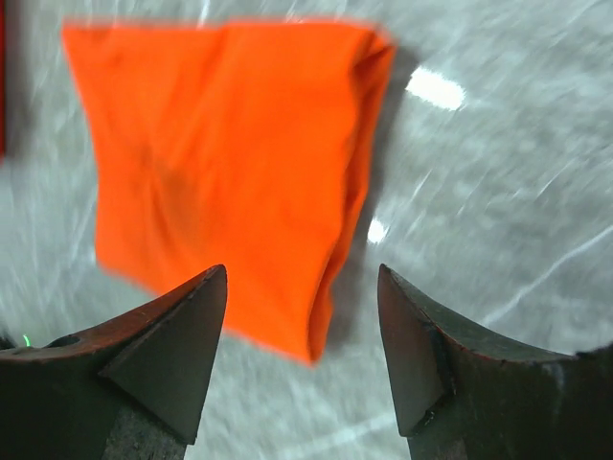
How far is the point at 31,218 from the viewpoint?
1.400ft

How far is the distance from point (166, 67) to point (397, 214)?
174 mm

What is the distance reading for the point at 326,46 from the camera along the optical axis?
0.580 ft

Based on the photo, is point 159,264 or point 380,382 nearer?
point 380,382

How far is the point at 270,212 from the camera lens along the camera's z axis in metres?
0.228

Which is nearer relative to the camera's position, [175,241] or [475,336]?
[475,336]

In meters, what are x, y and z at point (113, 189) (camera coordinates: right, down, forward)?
(-0.160, -0.031, 0.299)

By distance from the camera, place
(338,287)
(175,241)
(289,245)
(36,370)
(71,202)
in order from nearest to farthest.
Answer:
(36,370) < (289,245) < (338,287) < (175,241) < (71,202)

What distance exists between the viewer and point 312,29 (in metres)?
0.184

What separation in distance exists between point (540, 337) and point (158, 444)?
7.26 inches

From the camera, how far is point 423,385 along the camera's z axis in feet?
0.277

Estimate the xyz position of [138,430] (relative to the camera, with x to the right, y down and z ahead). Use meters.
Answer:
(-0.036, 0.041, 0.076)

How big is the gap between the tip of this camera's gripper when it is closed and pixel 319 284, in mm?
63

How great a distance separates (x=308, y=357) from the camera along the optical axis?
22.7 cm

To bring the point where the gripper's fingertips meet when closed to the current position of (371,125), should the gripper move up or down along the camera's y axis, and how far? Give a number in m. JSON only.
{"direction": "up", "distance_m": 0.071}

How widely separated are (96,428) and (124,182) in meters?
0.263

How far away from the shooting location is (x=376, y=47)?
0.173m

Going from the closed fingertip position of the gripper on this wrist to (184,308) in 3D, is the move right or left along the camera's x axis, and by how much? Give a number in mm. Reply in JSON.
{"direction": "left", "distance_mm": 30}

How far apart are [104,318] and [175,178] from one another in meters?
0.228

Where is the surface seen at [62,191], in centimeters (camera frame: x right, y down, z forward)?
(-25.6, -3.8, 38.1)

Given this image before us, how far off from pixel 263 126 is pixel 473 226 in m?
0.129

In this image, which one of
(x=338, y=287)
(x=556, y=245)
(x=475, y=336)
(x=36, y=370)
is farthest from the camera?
(x=338, y=287)

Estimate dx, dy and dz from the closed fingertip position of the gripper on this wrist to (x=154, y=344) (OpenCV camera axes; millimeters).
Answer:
(-30, 7, -66)

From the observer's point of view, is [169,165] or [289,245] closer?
[289,245]

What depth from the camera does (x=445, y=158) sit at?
0.193 m

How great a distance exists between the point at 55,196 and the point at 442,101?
15.48 inches

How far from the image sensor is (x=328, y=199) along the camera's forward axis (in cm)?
20.3
